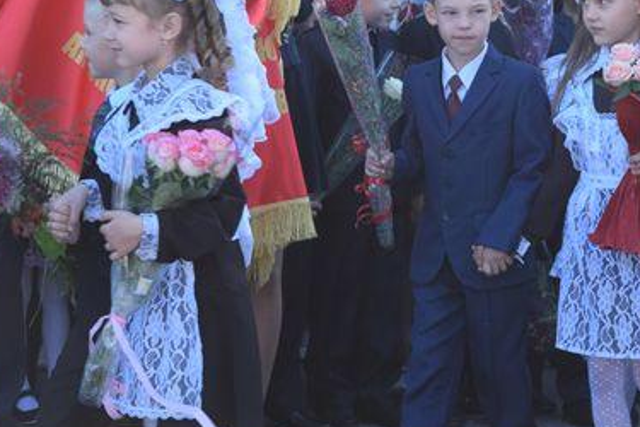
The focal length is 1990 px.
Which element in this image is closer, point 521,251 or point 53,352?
point 521,251

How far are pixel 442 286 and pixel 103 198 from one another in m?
1.34

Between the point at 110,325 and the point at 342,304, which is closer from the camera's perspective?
the point at 110,325

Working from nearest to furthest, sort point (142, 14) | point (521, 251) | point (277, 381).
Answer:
point (142, 14)
point (521, 251)
point (277, 381)

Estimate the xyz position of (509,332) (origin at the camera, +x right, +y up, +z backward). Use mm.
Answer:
(587, -367, -6173)

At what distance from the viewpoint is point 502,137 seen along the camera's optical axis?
20.2 ft

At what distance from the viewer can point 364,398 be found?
7.57 meters

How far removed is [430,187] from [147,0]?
143 cm

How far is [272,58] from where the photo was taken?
6.93 meters

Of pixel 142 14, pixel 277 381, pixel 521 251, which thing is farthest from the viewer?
pixel 277 381

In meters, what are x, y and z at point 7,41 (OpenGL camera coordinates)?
(-1.04, 0.57, -6.58)

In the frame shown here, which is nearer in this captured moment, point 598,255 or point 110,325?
point 110,325

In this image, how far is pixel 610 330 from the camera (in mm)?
6111

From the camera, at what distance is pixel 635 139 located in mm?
5958

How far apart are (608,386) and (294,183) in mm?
1428

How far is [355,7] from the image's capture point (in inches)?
263

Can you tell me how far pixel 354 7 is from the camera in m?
6.65

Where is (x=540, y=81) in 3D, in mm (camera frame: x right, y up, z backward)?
(687, 413, -6195)

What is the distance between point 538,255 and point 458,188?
124 cm

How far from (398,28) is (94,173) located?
241 centimetres

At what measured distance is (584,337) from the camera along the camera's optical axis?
242 inches

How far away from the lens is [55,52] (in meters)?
6.71

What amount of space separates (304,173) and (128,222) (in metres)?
2.40
